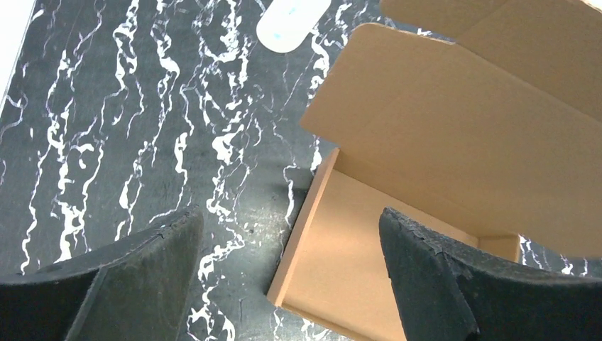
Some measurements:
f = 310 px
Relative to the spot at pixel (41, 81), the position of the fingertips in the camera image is lower.
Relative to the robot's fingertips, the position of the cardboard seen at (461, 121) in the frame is higher.
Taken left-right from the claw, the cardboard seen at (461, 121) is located 12.8 cm to the right.
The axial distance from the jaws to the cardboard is 9.7 cm.
